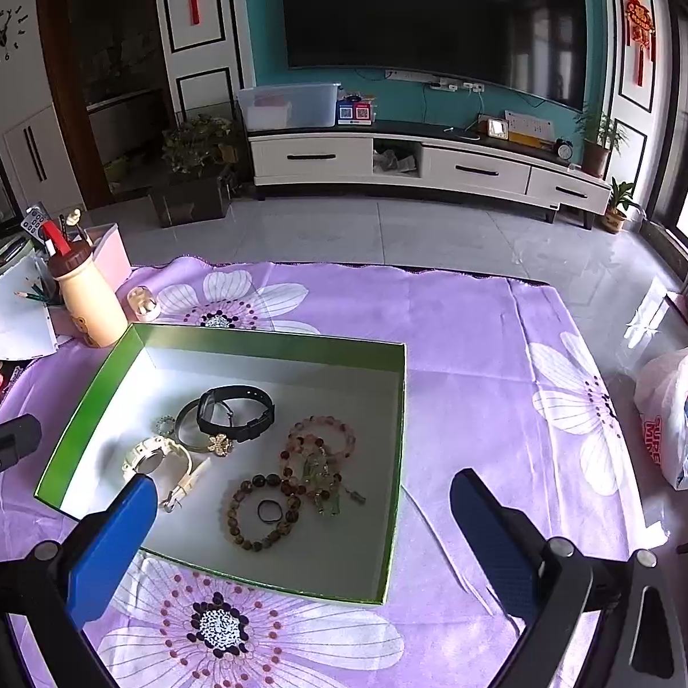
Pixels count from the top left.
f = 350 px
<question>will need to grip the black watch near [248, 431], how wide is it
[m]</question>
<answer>Roughly 0.071 m.</answer>
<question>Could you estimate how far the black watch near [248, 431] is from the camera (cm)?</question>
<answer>I'd estimate 30.8 cm.</answer>
